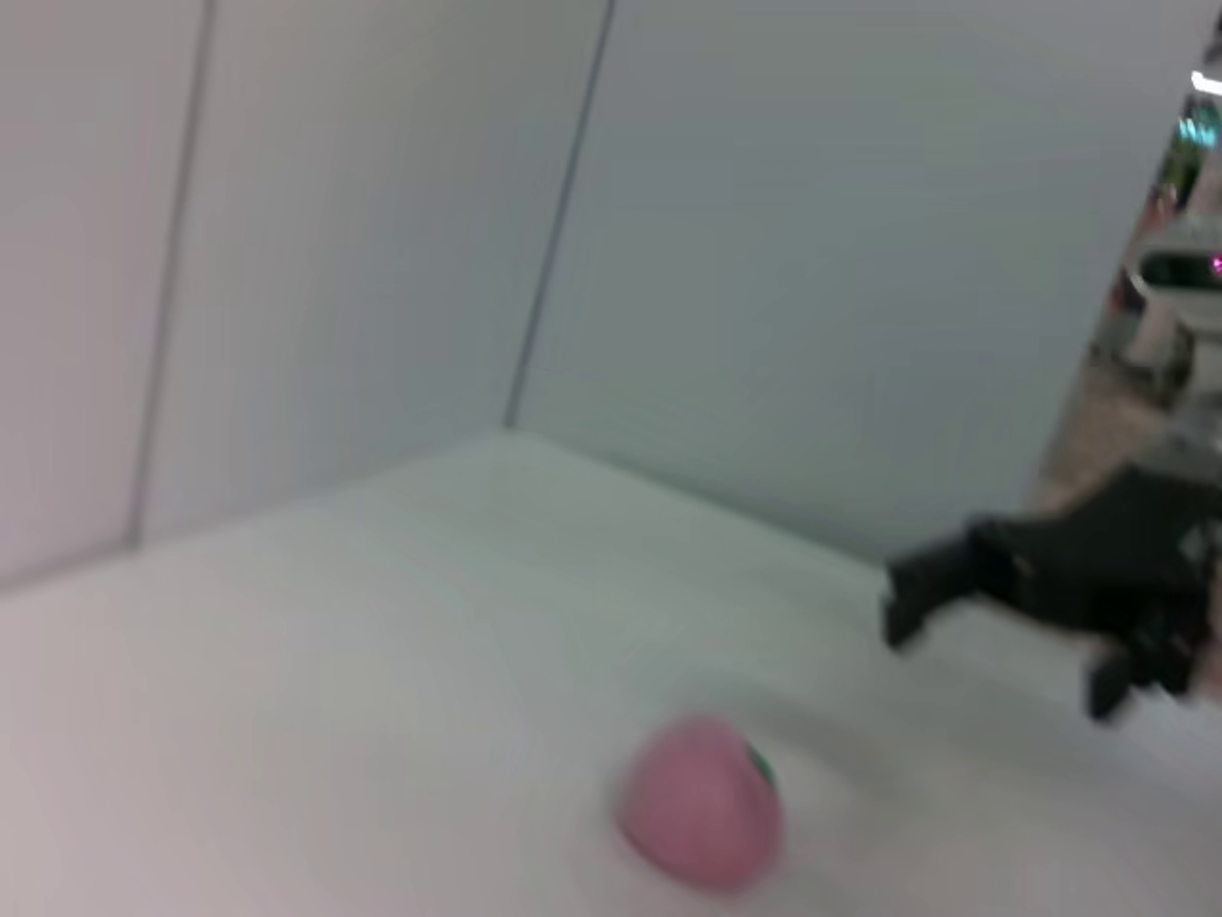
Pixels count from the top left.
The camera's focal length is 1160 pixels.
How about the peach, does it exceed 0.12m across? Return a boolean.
False
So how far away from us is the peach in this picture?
0.413m.
